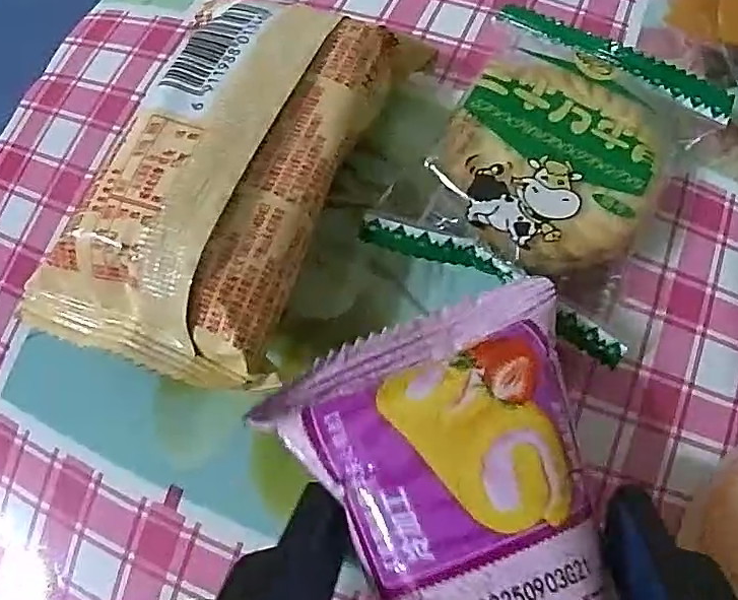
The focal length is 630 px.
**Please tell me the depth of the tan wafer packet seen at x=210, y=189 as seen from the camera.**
11.4 cm

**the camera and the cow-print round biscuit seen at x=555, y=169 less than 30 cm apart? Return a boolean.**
True

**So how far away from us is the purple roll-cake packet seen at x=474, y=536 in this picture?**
9.3 cm

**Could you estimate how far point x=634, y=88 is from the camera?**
13.1 cm

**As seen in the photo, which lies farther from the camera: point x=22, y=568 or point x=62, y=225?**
Point x=62, y=225

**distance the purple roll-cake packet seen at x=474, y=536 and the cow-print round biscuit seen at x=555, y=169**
7.8 cm

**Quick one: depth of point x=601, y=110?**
13.0 cm

